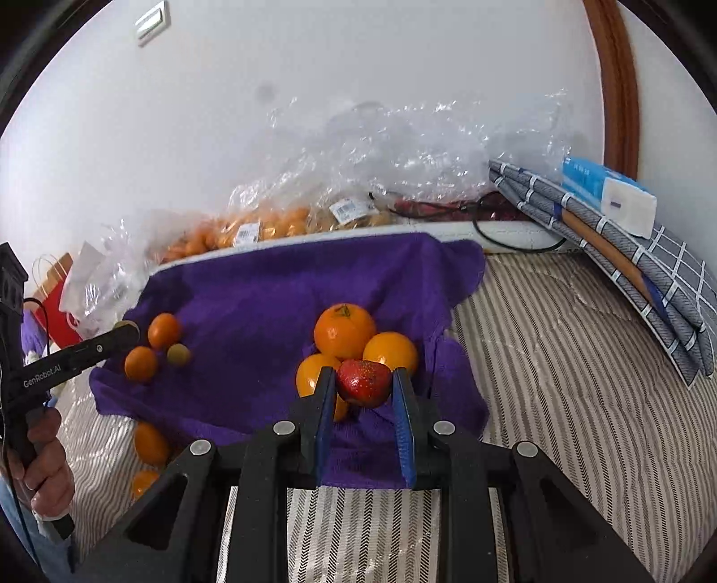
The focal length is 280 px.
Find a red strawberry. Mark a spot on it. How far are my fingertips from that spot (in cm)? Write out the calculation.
Where the fingertips would meet: pixel (366, 381), depth ≈ 12.9 cm
Red strawberry: pixel (363, 382), depth ≈ 10.9 cm
Forward = object depth - fingertip depth = 10.9 - 12.9 = -2.0 cm
Right of the fingertips ≈ -0.1 cm
Down from the fingertips ≈ -0.5 cm
Distance = sqrt(forward^2 + right^2 + down^2) = sqrt((-2.0)^2 + (-0.1)^2 + (-0.5)^2) = 2.1 cm
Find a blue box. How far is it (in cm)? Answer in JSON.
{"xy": [585, 180], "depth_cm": 23.0}
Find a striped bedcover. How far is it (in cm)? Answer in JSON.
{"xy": [560, 381], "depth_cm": 14.9}
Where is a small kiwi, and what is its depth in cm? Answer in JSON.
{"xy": [178, 354], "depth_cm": 20.8}
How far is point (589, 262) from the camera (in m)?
0.232
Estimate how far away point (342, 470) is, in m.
0.116
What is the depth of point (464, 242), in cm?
23.7
